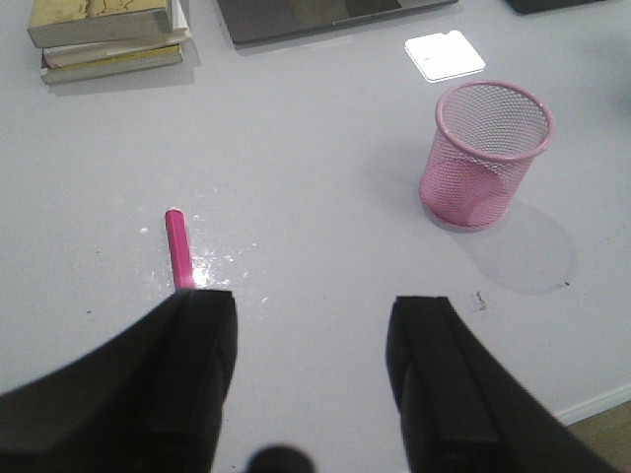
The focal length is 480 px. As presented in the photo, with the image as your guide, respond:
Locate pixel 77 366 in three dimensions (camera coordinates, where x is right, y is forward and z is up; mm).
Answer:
(-39, 80, -25)

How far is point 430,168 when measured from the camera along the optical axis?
1.362 feet

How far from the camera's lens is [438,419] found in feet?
0.248

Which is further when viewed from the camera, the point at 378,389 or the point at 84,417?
the point at 378,389

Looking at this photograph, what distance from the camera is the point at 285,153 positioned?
0.486 m

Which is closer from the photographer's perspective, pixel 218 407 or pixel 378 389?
pixel 218 407

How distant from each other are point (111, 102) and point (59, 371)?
50.5 centimetres

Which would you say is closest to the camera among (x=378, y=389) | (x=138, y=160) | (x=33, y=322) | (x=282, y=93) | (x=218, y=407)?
(x=218, y=407)

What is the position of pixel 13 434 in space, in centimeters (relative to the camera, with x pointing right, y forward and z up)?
(-3.9, 6.2, -2.8)

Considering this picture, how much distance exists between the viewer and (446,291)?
0.397 meters

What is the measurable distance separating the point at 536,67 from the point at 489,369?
0.561 metres

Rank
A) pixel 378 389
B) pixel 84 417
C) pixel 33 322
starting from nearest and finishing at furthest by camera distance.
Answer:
pixel 84 417 < pixel 378 389 < pixel 33 322

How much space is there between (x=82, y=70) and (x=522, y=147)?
0.462m

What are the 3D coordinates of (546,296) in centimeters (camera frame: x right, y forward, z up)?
(18.7, 39.5, -6.6)

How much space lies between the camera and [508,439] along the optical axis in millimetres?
70

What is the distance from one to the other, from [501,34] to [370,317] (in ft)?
1.357

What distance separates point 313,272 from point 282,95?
0.734 feet

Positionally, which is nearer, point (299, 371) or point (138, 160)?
point (299, 371)

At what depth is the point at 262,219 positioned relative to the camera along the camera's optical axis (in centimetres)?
43.8

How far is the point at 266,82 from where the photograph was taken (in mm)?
547

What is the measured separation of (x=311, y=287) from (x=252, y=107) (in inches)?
8.83

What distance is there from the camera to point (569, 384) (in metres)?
0.355

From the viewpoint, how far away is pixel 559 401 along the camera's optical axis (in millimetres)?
348
